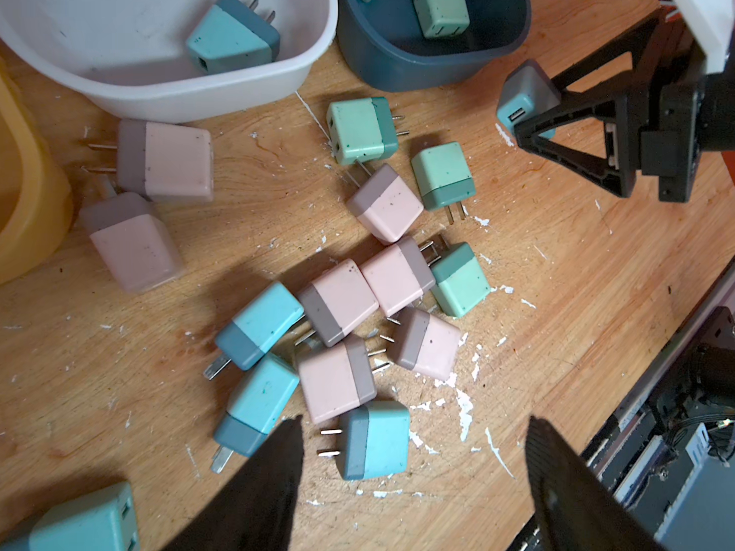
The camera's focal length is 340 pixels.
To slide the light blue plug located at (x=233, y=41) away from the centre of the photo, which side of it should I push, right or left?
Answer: right
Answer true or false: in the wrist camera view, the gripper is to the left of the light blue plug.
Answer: false
